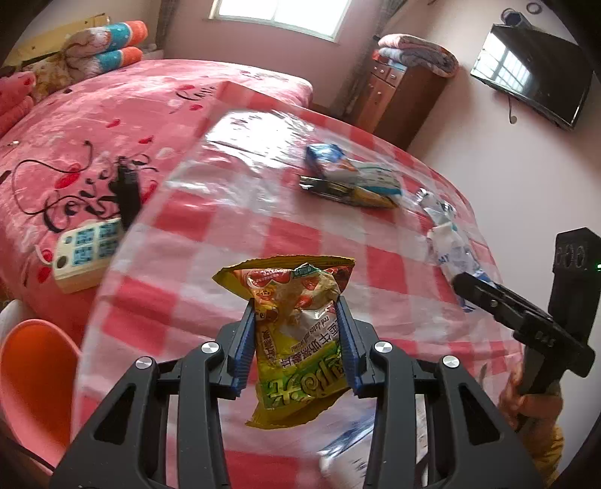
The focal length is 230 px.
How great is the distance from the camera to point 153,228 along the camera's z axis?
18.9 cm

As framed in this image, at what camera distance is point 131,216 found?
24.7cm

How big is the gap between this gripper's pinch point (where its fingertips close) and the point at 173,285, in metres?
0.106

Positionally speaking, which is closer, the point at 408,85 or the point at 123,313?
the point at 123,313

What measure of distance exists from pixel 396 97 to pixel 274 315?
5.289ft

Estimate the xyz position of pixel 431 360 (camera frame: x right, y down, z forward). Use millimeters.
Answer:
(141, 120, 190)

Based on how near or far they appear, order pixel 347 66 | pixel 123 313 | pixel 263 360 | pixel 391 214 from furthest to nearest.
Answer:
pixel 347 66 → pixel 391 214 → pixel 123 313 → pixel 263 360

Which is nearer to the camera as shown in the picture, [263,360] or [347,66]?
[263,360]

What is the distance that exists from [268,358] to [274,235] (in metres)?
0.146

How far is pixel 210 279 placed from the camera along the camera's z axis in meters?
0.181

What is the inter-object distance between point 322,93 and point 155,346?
2.657 meters

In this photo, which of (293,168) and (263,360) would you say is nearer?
(263,360)

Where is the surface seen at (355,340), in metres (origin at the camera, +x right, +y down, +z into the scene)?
(0.022, 0.036, 0.081)

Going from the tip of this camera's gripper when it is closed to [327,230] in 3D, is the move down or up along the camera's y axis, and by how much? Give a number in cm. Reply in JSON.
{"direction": "up", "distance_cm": 5.2}

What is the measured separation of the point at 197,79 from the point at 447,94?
1.463 metres

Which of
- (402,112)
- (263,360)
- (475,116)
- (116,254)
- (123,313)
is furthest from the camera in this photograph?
(402,112)

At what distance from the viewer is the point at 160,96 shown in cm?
59.7

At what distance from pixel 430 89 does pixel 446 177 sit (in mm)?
664

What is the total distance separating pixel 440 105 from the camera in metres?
1.092

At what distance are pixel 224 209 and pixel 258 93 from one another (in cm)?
33.6

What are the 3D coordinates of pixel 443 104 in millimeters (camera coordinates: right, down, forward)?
(944, -905, 1050)

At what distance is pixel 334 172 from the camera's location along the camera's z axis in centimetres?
28.7

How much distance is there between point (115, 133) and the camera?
0.421 meters

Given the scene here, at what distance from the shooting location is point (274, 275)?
0.116 meters

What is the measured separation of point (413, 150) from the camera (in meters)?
1.378

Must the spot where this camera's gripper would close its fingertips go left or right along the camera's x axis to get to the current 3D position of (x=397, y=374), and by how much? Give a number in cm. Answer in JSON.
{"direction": "right", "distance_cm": 3.3}

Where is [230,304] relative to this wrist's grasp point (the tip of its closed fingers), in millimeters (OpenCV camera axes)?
(-52, 12, 43)
